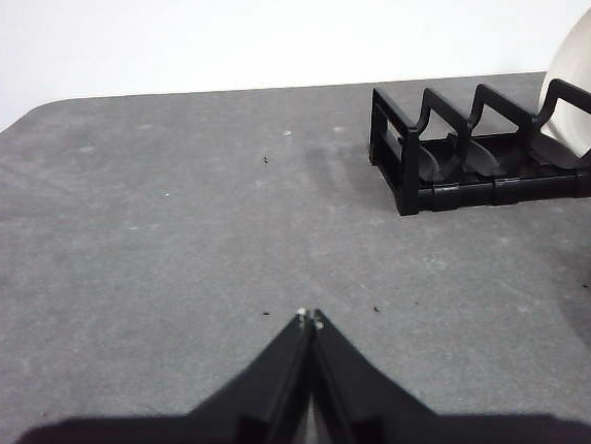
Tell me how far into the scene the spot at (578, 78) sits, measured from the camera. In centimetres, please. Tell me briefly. The estimated depth of the spot at (578, 78) from the camera is 48.2 centimeters.
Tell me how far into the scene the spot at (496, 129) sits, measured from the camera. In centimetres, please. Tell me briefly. The estimated depth of the spot at (496, 129) from the camera is 56.0 centimeters.
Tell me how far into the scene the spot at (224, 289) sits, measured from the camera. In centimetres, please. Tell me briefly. The estimated depth of the spot at (224, 289) from the camera is 32.8 centimeters.
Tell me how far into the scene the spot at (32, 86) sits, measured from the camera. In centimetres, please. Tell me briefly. The estimated depth of the spot at (32, 86) from the camera is 70.1 centimeters.
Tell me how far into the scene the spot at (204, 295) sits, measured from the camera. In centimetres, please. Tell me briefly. The estimated depth of the spot at (204, 295) from the camera is 32.3 centimeters.
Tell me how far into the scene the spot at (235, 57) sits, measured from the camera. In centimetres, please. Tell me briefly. The estimated depth of the spot at (235, 57) from the camera is 70.9 centimeters.
